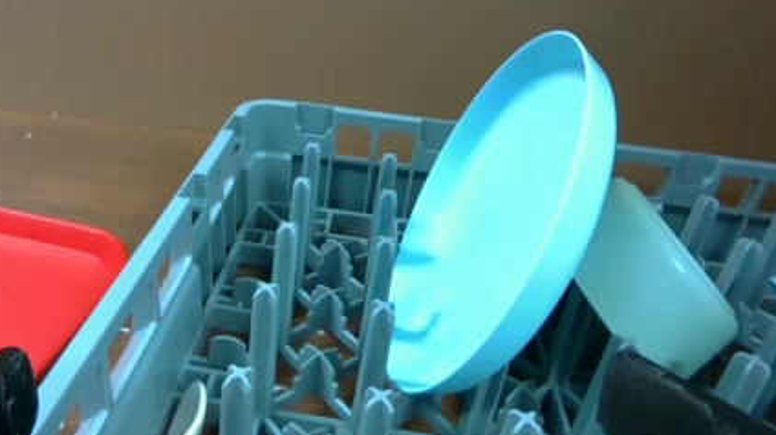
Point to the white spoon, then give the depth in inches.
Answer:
(x=178, y=428), 11.0 in
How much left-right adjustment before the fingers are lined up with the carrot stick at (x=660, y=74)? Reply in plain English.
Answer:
I can't answer that: there isn't a carrot stick in the photo.
